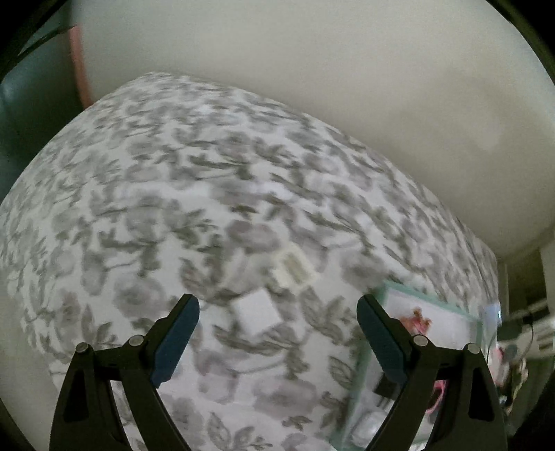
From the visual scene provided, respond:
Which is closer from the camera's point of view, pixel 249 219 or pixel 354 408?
pixel 354 408

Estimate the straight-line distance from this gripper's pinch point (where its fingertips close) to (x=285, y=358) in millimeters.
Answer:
129

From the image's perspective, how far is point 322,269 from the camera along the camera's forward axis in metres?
0.268

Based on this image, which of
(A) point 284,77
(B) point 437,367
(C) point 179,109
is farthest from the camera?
(A) point 284,77

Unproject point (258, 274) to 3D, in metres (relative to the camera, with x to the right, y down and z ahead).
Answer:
(-0.021, 0.043, 0.250)

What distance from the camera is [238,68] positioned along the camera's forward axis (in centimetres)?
41.5

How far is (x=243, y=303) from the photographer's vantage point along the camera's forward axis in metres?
0.207

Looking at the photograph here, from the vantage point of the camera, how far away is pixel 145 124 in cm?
33.1

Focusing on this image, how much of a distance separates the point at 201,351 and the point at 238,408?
0.077 m

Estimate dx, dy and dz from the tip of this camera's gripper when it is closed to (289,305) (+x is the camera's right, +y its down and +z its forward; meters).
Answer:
(0.015, 0.044, 0.110)

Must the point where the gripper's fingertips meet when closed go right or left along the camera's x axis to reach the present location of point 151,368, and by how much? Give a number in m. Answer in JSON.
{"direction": "left", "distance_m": 0.046}

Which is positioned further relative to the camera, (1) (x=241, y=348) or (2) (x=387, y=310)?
(2) (x=387, y=310)

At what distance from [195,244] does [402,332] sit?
0.774ft

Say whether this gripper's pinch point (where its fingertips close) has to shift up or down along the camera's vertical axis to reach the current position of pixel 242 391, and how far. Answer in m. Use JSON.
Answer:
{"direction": "down", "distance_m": 0.131}

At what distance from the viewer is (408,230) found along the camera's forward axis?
329 mm

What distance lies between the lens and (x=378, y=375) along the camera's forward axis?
21.4 cm

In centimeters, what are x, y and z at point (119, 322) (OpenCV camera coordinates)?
(-18.6, 9.9, 18.7)

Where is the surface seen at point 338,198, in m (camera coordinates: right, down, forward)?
(0.096, -0.063, 0.322)

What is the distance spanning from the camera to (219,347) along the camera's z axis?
0.205m

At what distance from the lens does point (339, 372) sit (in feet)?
0.701

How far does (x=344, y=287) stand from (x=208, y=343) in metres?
0.179

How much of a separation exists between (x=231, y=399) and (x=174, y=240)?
0.201 m

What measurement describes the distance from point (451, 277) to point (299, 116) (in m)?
0.460

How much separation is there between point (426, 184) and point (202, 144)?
0.524m

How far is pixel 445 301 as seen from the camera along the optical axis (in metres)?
0.285

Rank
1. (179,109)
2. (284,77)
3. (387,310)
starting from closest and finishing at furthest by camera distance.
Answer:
1. (387,310)
2. (179,109)
3. (284,77)

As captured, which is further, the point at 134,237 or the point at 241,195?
the point at 241,195
